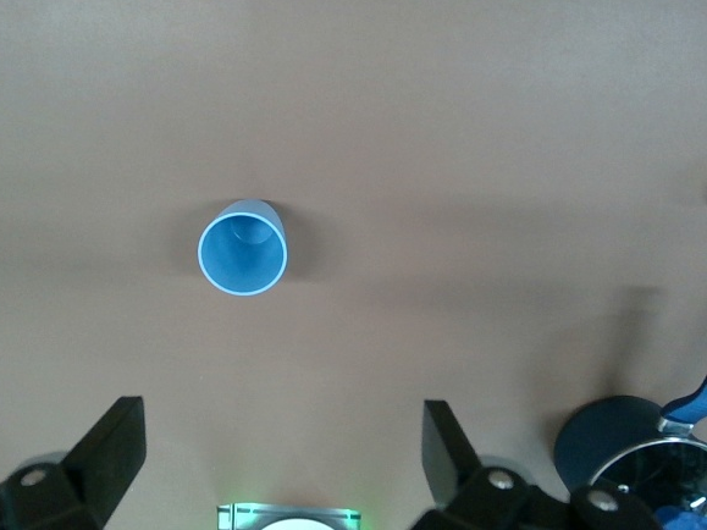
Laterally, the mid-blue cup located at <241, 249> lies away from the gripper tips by 6.9 centimeters to the left.
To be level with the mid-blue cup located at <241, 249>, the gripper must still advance 34.4 centimeters.
